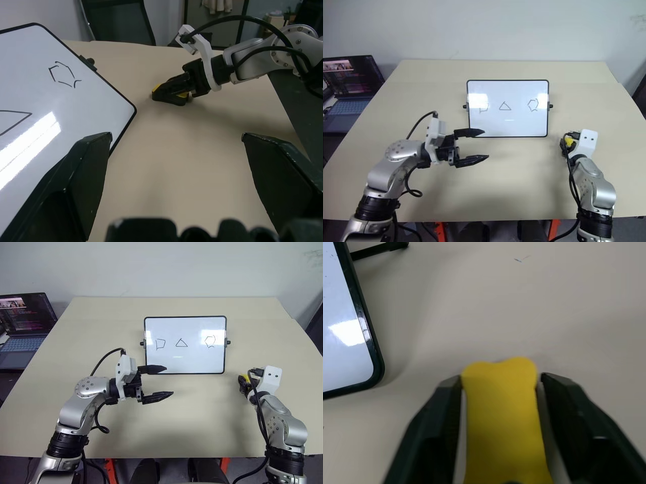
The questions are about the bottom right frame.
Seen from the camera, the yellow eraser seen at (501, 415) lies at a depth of 3.5 in.
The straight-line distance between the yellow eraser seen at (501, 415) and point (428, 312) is 3.5 in.
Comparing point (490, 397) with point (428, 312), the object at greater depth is point (428, 312).
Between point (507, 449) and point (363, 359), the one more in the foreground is point (507, 449).
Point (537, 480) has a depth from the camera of 3.0 in.
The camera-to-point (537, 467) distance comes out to 3.1 in.
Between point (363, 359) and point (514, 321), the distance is 3.5 in.
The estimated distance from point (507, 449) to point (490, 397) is 0.9 in.
